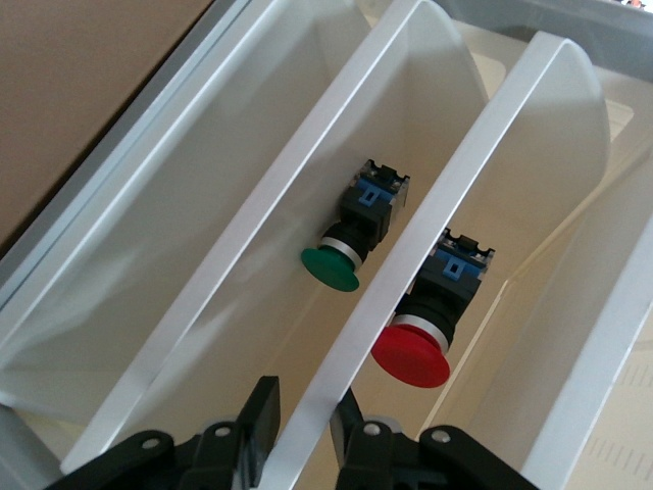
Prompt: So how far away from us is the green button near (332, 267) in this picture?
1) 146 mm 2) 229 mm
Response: 2

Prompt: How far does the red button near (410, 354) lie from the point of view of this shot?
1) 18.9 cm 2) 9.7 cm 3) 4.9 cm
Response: 1

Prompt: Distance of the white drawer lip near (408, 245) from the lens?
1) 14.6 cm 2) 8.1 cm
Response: 1

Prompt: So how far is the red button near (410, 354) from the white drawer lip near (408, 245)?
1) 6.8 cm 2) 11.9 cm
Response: 1

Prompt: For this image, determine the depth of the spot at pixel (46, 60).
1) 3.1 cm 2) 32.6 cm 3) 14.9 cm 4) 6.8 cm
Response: 3

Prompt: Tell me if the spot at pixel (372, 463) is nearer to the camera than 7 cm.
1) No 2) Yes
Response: 1

